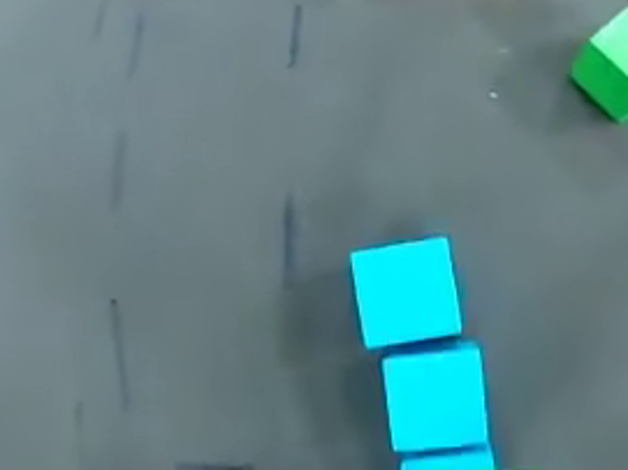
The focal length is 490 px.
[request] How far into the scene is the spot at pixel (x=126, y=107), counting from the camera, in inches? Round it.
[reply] About 9 in
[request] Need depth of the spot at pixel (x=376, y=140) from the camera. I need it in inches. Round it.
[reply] About 7 in
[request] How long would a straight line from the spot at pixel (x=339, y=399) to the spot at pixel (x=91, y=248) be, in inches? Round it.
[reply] About 5 in
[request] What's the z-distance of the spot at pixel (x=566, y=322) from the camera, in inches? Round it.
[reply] About 6 in
